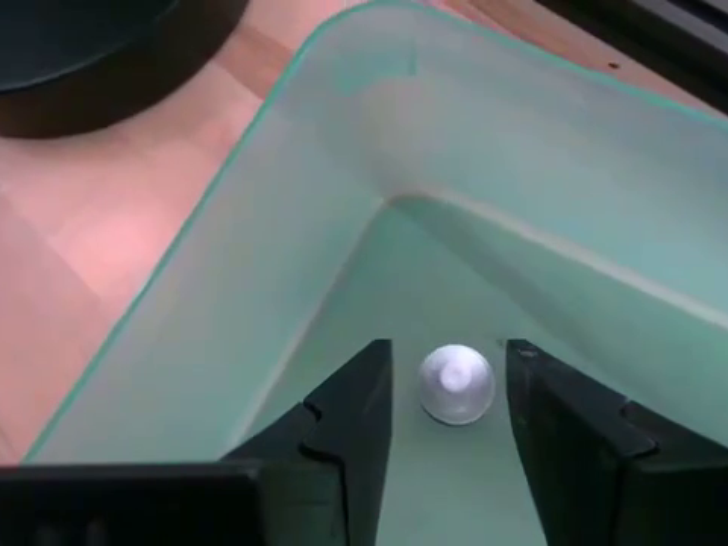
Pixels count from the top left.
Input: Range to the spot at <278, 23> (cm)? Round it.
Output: Roughly 19 centimeters
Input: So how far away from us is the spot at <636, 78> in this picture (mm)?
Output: Roughly 162 millimeters
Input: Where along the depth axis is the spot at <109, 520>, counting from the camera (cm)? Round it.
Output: Roughly 4 centimeters
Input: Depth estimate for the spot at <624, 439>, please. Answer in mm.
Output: Roughly 60 millimeters
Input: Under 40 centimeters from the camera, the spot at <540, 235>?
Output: Yep
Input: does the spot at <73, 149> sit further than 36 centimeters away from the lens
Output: Nope
